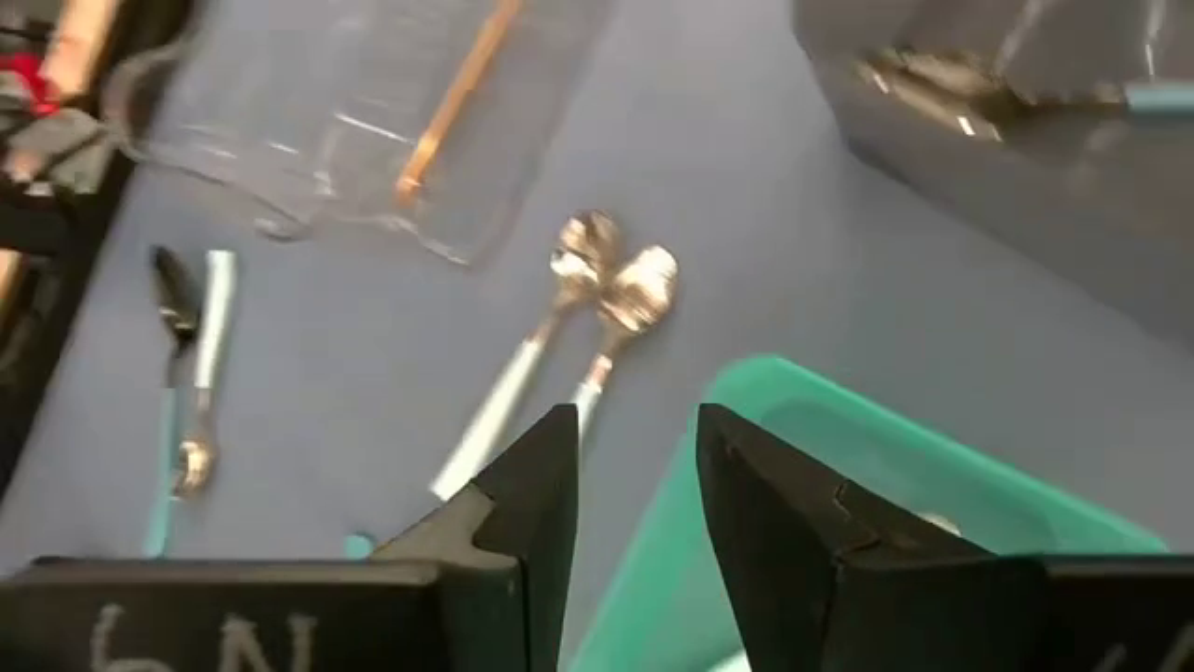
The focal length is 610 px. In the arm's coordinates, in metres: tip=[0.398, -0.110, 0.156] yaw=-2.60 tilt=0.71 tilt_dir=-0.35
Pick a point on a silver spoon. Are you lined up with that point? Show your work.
Silver spoon: at (640, 292)
Going straight down, the gripper lands at: (802, 435)
Gap right in the image ≈ -0.064 m
Gap up in the image ≈ 0.063 m
Image right, in the arm's axes = (cos(yaw), sin(yaw)) = (cos(-2.60), sin(-2.60)) = (-0.857, -0.516)
Image up, in the arm's axes = (-sin(yaw), cos(yaw)) = (0.516, -0.857)
Move = gap right × image right + gap up × image up = -0.064 × (-0.857, -0.516) + 0.063 × (0.516, -0.857) = (0.087, -0.021) m
Target = tip + move = (0.398, -0.110) + (0.087, -0.021) = (0.485, -0.131) m
Length of the move = √(0.087² + (-0.021)²) = 0.089 m
Lined up (within 0.02 m)? 0.089 ≥ 0.02, so no
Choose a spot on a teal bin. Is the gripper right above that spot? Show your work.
Teal bin: at (665, 628)
Going straight down, the gripper lands at: (802, 435)
Gap right in the image ≈ -0.059 m
Gap up in the image ≈ -0.079 m
Image right, in the arm's axes = (cos(yaw), sin(yaw)) = (cos(-2.60), sin(-2.60)) = (-0.857, -0.516)
Image up, in the arm's axes = (-sin(yaw), cos(yaw)) = (0.516, -0.857)
Move = gap right × image right + gap up × image up = -0.059 × (-0.857, -0.516) + (-0.079) × (0.516, -0.857) = (0.010, 0.098) m
Target = tip + move = (0.398, -0.110) + (0.010, 0.098) = (0.408, -0.012) m
Length of the move = √(0.010² + 0.098²) = 0.099 m
Lined up (within 0.02 m)? 0.099 ≥ 0.02, so no
